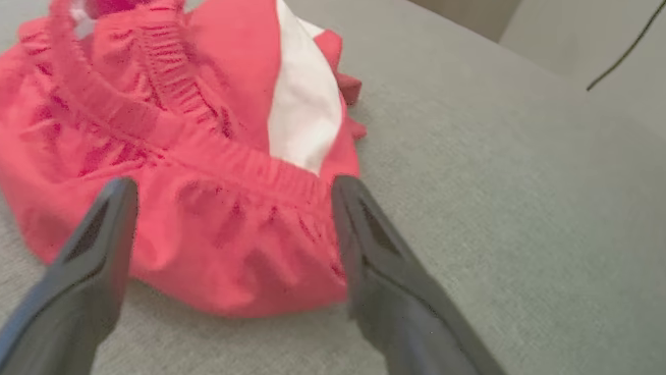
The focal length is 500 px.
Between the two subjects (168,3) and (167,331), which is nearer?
(167,331)

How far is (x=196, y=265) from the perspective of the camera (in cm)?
15.4

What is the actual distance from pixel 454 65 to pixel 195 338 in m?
0.352

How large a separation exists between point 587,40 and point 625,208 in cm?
73.7

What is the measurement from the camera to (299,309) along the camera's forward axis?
177 mm

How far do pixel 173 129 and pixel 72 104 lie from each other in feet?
0.134

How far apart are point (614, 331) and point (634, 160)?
206mm

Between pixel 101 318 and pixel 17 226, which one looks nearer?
pixel 101 318

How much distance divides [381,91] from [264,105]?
15.9 cm

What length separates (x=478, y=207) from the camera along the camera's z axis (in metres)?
0.292

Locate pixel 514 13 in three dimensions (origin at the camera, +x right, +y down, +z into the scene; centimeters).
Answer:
(35.0, -34.1, 103.1)

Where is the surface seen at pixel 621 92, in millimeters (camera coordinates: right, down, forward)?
(508, -173, 983)

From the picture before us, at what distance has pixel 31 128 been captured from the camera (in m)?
0.170

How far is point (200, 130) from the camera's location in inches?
6.83

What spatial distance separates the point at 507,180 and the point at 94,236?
0.283 metres

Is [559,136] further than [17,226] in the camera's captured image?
Yes

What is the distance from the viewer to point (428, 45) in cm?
46.6

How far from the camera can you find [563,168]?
0.369 metres

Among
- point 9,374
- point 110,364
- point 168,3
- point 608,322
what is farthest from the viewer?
point 608,322

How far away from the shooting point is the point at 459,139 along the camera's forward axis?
0.343 m

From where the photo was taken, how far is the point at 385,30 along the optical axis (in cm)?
45.9

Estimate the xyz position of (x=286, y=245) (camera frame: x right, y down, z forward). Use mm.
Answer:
(-15, 18, 160)

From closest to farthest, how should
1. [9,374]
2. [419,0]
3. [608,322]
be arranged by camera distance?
[9,374], [608,322], [419,0]
